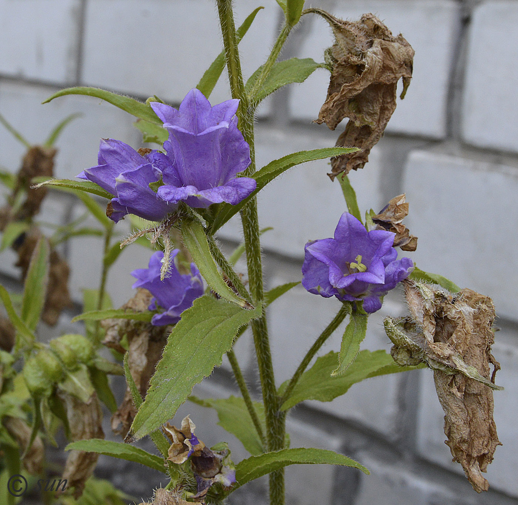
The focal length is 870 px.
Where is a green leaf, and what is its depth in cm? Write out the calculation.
Pixel: (190, 358)
Endpoints: (133, 437), (228, 303)
Apparent size = √((228 − 133)² + (437 − 303)²) = 164 px
True size ≈ 5.7 cm
Depth = focal length × true size ÷ apparent size = 870 × 5.7 ÷ 164 = 30.2 cm
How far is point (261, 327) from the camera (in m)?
0.355
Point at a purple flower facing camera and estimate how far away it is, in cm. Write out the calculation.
Pixel: (353, 264)
Endpoints: (304, 262), (413, 267)
Apparent size = √((413 − 304)² + (267 − 262)²) = 109 px
True size ≈ 4.1 cm
Depth = focal length × true size ÷ apparent size = 870 × 4.1 ÷ 109 = 32.7 cm
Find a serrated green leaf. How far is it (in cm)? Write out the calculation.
Pixel: (275, 173)
Endpoints: (211, 225), (355, 147)
Apparent size = √((355 − 211)² + (225 − 147)²) = 164 px
True size ≈ 5.7 cm
Depth = focal length × true size ÷ apparent size = 870 × 5.7 ÷ 164 = 30.2 cm
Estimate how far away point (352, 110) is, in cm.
34.3
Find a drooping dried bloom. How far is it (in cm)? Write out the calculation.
Pixel: (454, 367)
Endpoints: (431, 286), (487, 490)
Apparent size = √((487 − 431)² + (490 − 286)²) = 212 px
True size ≈ 7.7 cm
Depth = focal length × true size ÷ apparent size = 870 × 7.7 ÷ 212 = 31.6 cm
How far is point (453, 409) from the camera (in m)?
0.310
